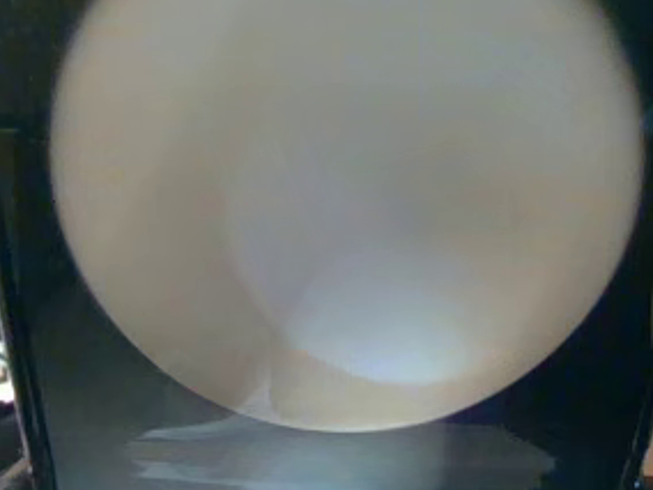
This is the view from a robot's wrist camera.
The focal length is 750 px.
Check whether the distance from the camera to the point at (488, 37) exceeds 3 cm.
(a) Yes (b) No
(a) Yes
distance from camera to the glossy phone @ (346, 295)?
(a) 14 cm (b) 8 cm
(b) 8 cm
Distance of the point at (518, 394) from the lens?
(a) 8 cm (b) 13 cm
(a) 8 cm
